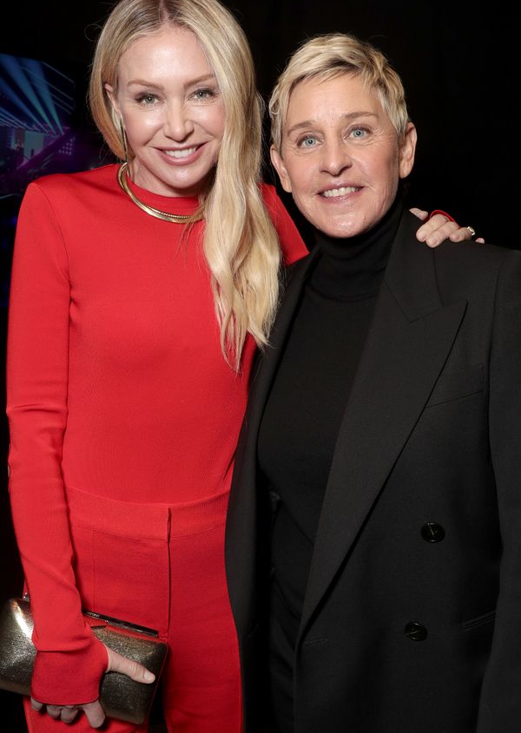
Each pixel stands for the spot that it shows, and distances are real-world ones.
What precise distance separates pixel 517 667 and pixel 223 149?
1.01 metres

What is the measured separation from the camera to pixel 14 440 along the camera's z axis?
156cm

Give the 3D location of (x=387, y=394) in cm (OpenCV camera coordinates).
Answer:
(19, 4, 130)

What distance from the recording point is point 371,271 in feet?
4.89

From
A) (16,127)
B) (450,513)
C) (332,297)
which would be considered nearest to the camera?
(450,513)

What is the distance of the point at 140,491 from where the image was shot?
1603mm

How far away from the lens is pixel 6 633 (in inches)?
61.8

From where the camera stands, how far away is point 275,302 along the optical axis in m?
1.66

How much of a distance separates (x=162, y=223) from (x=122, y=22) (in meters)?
0.35

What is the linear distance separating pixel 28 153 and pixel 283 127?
125 cm

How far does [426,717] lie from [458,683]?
0.08 metres

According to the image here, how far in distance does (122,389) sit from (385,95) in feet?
2.21

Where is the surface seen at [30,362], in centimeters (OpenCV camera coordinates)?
(-40, -1, 154)

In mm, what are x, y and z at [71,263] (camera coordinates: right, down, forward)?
(-329, -179, 1555)

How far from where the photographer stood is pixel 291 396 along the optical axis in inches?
57.7

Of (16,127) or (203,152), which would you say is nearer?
(203,152)

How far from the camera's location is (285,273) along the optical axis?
69.6 inches

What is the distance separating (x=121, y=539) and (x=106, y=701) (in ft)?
0.92

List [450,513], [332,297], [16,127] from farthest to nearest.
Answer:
[16,127], [332,297], [450,513]

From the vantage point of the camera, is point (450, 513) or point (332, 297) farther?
point (332, 297)

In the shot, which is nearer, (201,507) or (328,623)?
(328,623)

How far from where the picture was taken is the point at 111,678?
1.54 m

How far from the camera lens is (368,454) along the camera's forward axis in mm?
1295
